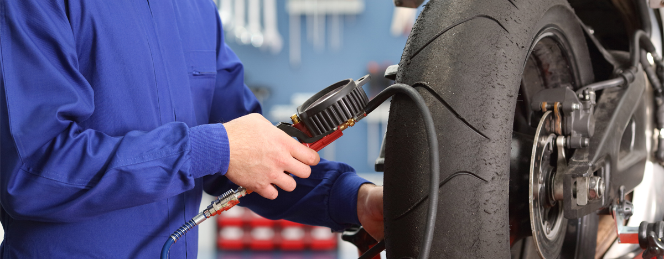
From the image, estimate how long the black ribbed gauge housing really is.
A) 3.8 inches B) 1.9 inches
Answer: A)
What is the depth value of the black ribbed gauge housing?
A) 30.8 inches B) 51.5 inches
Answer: A)
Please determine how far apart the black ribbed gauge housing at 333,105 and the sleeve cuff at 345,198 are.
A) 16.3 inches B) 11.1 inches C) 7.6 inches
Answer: B)
